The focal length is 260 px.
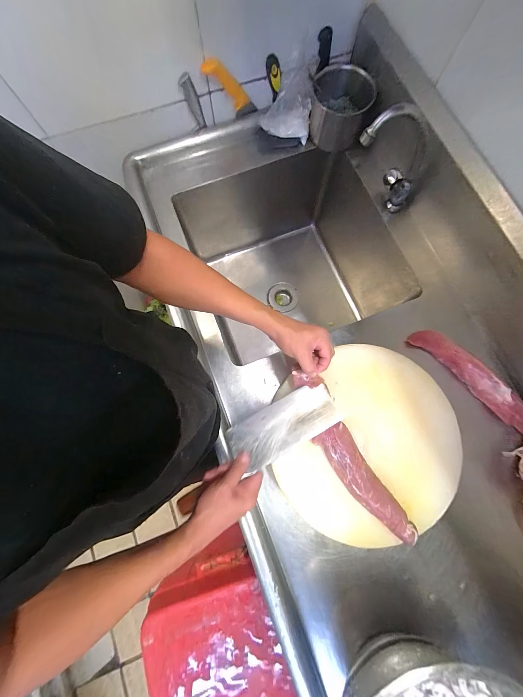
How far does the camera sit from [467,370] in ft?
1.86

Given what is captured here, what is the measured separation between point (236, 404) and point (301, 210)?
0.75 metres

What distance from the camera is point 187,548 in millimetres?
350

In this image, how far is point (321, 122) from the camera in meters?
0.67

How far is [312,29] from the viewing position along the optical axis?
1.984 feet

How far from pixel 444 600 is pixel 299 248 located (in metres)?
1.09

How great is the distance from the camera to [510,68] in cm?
50.7

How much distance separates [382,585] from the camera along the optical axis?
52.5 cm

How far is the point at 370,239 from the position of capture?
97.8 centimetres

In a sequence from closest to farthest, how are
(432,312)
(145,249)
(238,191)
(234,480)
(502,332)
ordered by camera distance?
(145,249) < (234,480) < (502,332) < (432,312) < (238,191)

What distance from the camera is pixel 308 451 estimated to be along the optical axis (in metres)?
0.49

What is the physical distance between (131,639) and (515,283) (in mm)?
1864

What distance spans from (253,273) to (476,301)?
709mm

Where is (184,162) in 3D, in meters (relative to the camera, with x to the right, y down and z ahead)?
(-0.210, -0.508, 0.706)

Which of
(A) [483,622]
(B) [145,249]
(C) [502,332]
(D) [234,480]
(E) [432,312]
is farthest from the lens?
(E) [432,312]

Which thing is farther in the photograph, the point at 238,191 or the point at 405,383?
the point at 238,191

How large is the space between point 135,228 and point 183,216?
0.56 m

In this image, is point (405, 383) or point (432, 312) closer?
point (405, 383)

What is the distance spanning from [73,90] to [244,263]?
0.61 meters

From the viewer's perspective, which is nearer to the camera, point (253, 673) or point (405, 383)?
point (405, 383)

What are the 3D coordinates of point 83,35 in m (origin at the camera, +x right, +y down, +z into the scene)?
(-0.311, -0.549, 0.452)

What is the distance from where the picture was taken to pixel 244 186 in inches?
30.01

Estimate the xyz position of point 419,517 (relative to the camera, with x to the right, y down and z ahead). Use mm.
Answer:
(279, 298, 455)
